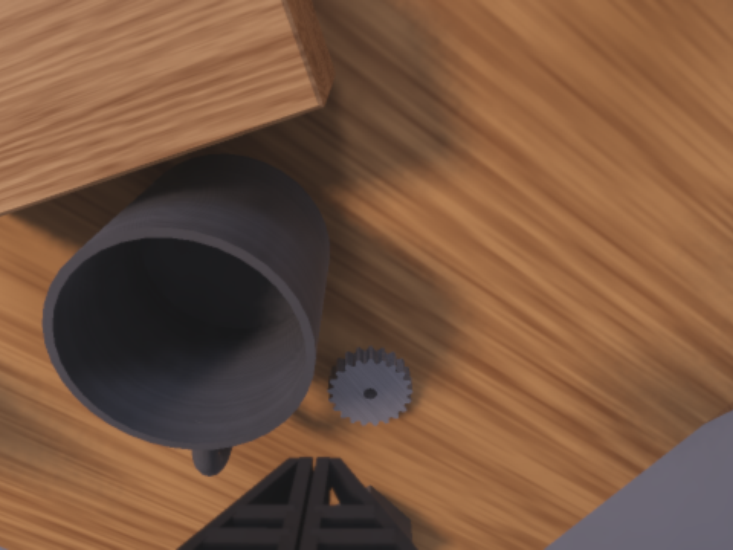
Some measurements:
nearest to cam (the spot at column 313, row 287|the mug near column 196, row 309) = the spot at column 313, row 287
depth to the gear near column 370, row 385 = 25.7 centimeters
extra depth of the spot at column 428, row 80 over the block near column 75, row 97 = 6.0 centimeters
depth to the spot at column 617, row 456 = 29.3 centimeters
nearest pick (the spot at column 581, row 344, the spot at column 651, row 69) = the spot at column 651, row 69
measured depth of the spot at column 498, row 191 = 22.4 centimeters
